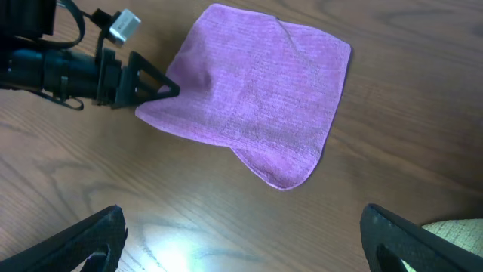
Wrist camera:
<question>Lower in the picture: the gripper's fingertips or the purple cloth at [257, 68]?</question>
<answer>The gripper's fingertips.</answer>
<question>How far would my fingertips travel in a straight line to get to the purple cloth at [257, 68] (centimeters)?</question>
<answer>34.9 cm.</answer>
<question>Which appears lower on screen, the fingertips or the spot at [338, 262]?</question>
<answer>The spot at [338, 262].</answer>
